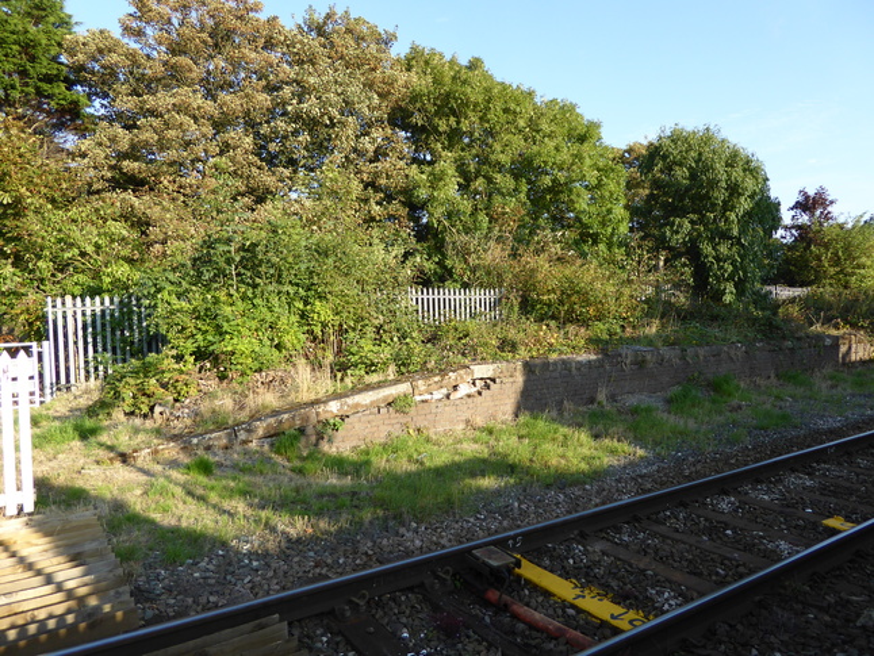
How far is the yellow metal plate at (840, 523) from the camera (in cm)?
494.1
